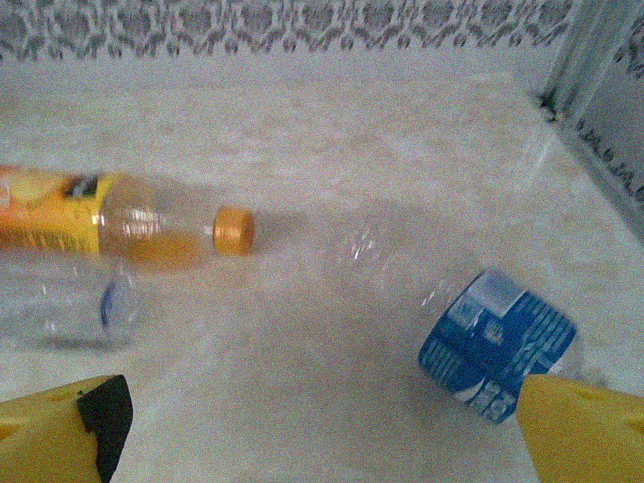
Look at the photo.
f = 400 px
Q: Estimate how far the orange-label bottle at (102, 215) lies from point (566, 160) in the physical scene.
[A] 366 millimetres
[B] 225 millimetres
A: A
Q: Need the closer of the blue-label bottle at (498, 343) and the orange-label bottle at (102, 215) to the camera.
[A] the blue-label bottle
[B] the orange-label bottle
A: A
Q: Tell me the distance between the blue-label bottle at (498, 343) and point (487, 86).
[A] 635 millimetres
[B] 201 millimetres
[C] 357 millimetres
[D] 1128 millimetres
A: C
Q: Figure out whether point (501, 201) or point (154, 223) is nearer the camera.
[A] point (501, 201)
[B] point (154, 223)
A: B
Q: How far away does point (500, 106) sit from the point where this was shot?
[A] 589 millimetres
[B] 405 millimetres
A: B
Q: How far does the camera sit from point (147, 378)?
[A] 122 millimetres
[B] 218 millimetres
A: B
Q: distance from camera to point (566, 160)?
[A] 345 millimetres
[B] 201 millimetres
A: A
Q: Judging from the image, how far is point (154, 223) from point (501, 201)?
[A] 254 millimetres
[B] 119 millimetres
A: A
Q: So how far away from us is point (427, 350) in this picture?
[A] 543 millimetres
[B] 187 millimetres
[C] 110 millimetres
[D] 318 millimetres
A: B
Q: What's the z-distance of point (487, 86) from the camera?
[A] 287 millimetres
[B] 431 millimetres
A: B
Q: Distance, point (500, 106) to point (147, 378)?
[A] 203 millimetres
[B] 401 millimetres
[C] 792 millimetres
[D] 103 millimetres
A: B
